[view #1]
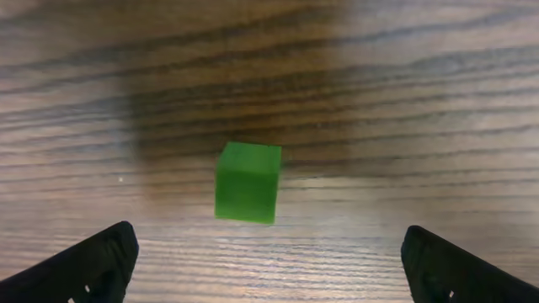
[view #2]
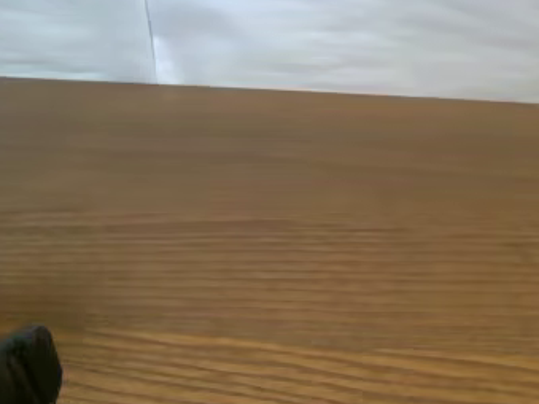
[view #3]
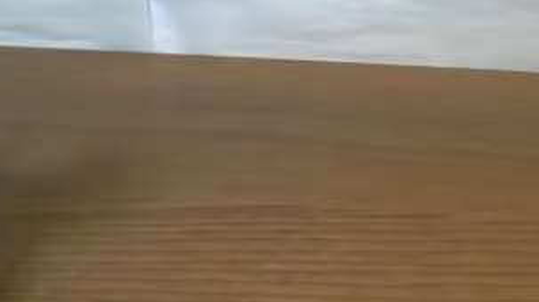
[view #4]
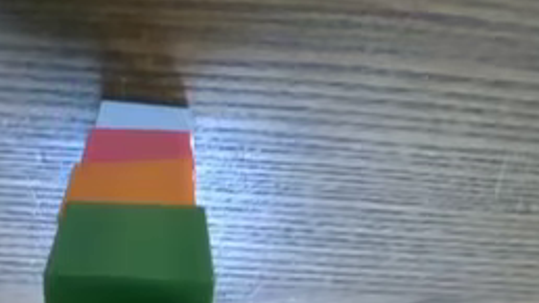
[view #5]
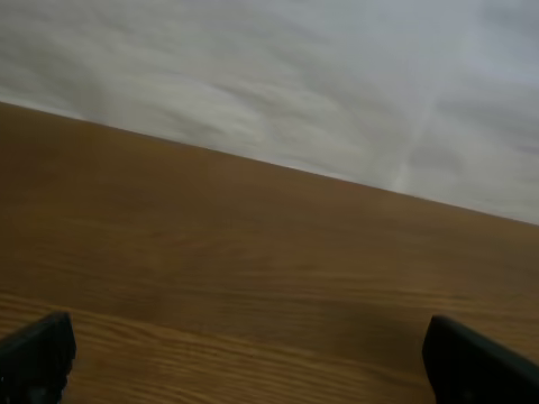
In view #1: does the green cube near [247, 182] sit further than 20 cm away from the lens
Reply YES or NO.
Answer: NO
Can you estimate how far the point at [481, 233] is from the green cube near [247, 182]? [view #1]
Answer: 13.0 cm
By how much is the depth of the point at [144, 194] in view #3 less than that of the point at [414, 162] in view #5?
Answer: 21.6 cm
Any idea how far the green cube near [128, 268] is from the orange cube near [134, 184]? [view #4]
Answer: 3.0 cm
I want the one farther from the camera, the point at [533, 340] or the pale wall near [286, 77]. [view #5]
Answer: the pale wall near [286, 77]
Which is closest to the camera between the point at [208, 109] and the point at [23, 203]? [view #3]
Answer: the point at [23, 203]
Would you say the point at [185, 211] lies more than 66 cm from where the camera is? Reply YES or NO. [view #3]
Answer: NO
